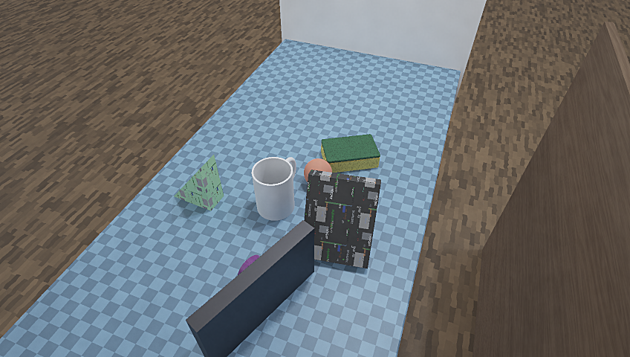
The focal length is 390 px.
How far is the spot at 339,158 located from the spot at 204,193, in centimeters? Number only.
27

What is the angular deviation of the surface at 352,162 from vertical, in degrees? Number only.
3

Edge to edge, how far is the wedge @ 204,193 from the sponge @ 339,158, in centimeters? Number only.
21

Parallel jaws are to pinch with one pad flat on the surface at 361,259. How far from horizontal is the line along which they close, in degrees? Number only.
27

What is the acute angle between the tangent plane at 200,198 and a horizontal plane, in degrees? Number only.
90

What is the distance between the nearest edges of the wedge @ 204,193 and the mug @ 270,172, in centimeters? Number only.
7

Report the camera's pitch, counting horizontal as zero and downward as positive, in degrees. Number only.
45

